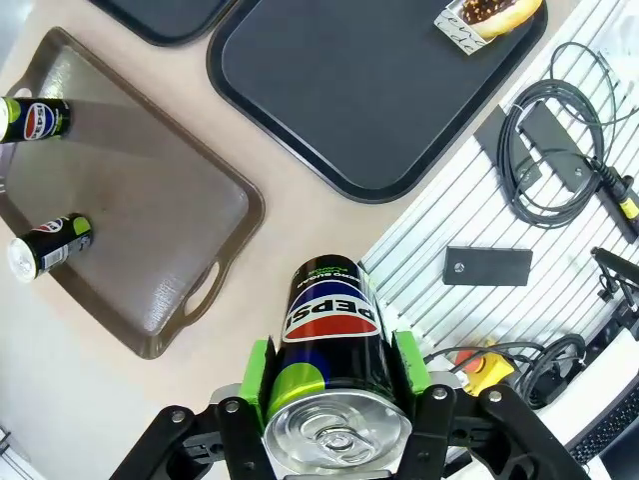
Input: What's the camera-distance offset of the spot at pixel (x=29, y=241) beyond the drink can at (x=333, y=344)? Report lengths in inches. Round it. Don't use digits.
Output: Seven inches.
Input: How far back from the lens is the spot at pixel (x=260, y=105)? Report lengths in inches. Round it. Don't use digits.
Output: Fourteen inches.
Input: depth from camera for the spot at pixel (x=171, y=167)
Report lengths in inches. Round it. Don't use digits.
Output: Fifteen inches.
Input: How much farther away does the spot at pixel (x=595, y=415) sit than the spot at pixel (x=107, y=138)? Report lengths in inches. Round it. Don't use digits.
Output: Seven inches.
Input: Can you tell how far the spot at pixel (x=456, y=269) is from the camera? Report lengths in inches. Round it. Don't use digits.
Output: Twenty-one inches.
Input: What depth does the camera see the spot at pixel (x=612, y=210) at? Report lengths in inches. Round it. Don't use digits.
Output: Twenty inches.
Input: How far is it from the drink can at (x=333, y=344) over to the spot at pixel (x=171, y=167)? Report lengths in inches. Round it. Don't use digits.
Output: Thirteen inches.
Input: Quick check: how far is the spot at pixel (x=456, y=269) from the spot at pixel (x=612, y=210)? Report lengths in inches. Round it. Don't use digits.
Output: Thirteen inches.
